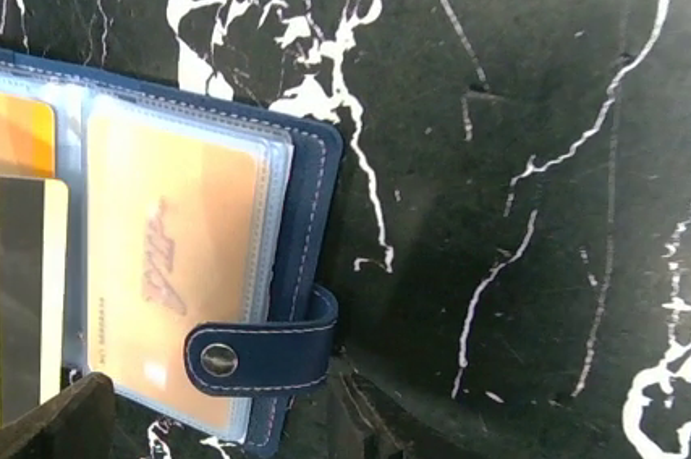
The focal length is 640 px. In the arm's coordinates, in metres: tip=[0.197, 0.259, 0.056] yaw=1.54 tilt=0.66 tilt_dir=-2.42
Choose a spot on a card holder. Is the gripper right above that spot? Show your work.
Card holder: pixel (180, 243)
Spot straight below the gripper: (251, 355)
Gap right in the picture ≈ -0.028 m
Gap up in the picture ≈ 0.022 m
Picture right, in the arm's axes = (cos(yaw), sin(yaw)) = (cos(1.54), sin(1.54)) = (0.031, 1.000)
Picture up, in the arm's axes = (-sin(yaw), cos(yaw)) = (-1.000, 0.031)
Move = gap right · picture right + gap up · picture up = -0.028 · (0.031, 1.000) + 0.022 · (-1.000, 0.031) = (-0.023, -0.027) m
Goal = tip + move = (0.197, 0.259) + (-0.023, -0.027) = (0.174, 0.232) m
Length of the move = √((-0.023)² + (-0.027)²) = 0.035 m
Lined up (within 0.02 m)? 0.035 ≥ 0.02, so no
